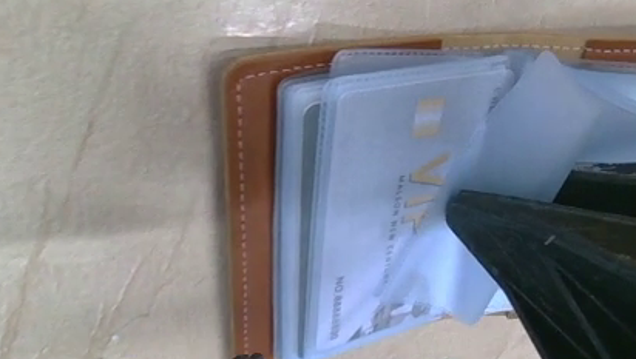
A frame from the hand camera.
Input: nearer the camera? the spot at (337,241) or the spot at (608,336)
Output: The spot at (608,336)
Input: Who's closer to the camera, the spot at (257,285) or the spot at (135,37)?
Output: The spot at (135,37)
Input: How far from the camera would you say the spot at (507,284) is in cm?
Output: ~18.1 centimetres
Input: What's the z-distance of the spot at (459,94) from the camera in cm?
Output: ~17.1 centimetres
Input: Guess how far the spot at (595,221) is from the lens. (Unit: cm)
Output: ~14.9 centimetres
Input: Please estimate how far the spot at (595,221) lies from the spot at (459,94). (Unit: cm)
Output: ~4.7 centimetres
